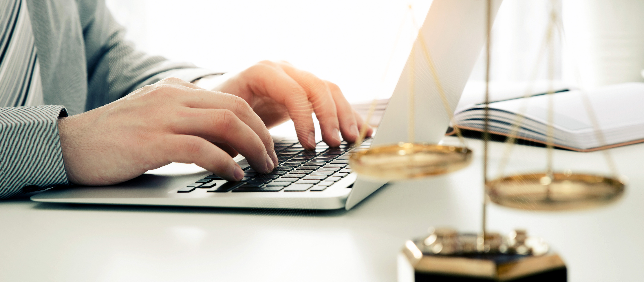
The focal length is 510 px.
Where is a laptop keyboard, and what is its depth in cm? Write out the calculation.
Location: (289, 171)
Opposite edges: (177, 190), (370, 144)
Apparent span = sqrt((370 - 177)^2 + (190 - 144)^2) = 198 px
Physical span ≈ 23.5 cm
Distance from the camera = focal length * physical span / apparent span = 510 * 23.5 / 198 = 60.5 cm
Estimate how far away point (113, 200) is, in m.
0.54
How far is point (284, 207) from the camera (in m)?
0.50
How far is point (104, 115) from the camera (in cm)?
62.0
